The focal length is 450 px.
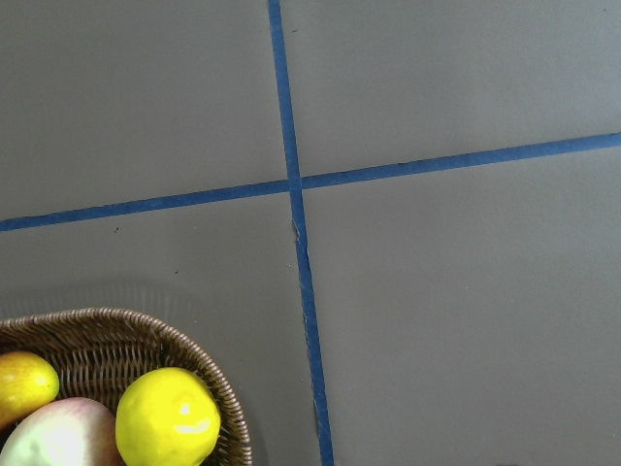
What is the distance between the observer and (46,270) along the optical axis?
0.40 metres

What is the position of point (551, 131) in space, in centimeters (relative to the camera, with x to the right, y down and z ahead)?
(18.4, -7.7, 34.5)

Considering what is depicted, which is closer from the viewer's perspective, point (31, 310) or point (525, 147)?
point (525, 147)

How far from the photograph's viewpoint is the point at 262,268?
0.37 meters

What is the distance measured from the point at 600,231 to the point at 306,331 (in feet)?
0.79

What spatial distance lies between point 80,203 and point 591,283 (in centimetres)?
42.3

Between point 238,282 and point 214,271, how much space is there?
22 mm

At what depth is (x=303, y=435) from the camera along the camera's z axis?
0.37m

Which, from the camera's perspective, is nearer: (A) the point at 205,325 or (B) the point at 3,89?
(A) the point at 205,325

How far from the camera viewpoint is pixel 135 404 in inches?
12.21

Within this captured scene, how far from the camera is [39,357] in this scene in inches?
14.20

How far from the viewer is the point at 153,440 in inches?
11.76

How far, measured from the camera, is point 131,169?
38.6cm

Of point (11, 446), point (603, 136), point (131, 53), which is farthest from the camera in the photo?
point (131, 53)

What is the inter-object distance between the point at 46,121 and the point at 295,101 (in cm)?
22.4

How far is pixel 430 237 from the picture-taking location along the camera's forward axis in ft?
1.17

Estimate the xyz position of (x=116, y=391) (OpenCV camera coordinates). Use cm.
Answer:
(-16.3, 13.4, 37.5)

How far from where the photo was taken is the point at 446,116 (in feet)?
1.16

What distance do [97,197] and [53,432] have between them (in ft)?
0.61

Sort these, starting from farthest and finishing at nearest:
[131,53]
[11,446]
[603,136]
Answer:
1. [131,53]
2. [603,136]
3. [11,446]

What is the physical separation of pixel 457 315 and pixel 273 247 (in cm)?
15.7

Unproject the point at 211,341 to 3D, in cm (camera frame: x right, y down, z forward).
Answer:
(-8.4, 9.2, 37.6)

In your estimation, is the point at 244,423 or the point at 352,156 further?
the point at 352,156
